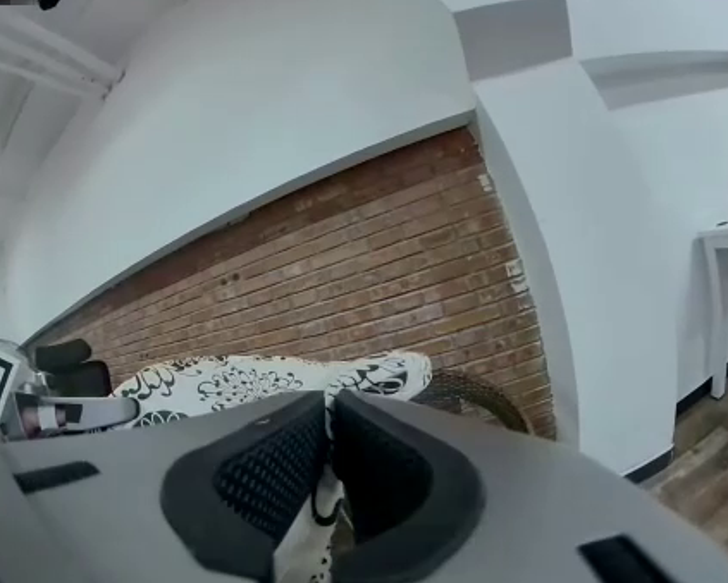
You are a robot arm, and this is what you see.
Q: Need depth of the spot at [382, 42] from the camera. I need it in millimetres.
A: The depth is 598 millimetres.
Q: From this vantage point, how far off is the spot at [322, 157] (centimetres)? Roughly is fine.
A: Its depth is about 72 centimetres.
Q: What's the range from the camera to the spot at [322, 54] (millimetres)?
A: 652 millimetres, roughly.
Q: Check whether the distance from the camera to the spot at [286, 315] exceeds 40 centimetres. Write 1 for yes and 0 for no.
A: 1
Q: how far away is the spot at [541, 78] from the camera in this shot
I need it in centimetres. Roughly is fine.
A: Estimated at 49 centimetres.
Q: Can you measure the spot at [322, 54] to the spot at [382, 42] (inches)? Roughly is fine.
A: Roughly 8 inches.
